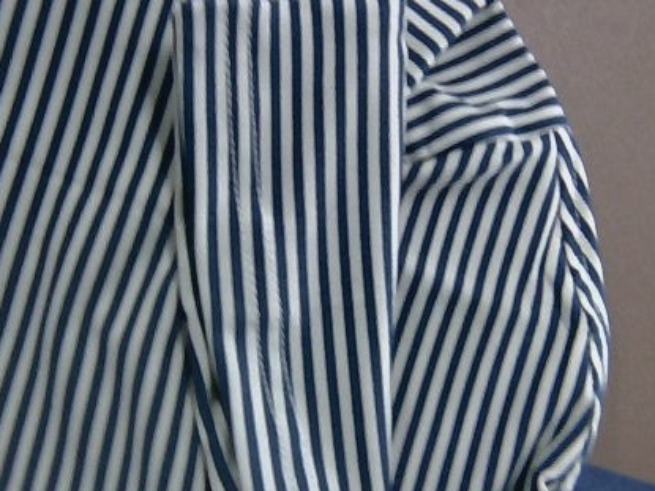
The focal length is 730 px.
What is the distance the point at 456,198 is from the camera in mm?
216

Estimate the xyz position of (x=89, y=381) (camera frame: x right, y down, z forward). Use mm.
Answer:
(-63, 36, 193)

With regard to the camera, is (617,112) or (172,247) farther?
(617,112)

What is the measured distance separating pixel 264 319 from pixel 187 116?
60 mm

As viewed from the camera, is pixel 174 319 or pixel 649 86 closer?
pixel 174 319

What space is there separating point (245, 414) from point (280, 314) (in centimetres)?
2.8

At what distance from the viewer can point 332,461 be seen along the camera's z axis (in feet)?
0.650

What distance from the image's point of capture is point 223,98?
201 mm

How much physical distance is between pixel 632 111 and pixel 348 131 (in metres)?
0.097

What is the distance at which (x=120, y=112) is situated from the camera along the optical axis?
20.5 centimetres

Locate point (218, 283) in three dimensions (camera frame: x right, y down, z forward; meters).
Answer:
(-0.029, 0.010, 0.197)

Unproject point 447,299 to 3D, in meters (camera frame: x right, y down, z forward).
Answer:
(0.035, 0.015, 0.212)

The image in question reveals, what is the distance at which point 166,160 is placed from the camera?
8.04 inches

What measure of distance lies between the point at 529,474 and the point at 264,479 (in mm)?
73

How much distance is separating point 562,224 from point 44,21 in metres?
0.162

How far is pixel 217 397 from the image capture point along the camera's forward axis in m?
0.195

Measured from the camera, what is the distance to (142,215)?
0.662 feet

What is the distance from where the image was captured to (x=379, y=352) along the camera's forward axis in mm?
202

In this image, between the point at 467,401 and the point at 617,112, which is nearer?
the point at 467,401

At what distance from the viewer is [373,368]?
0.661ft

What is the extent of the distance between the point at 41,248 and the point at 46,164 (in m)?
0.023
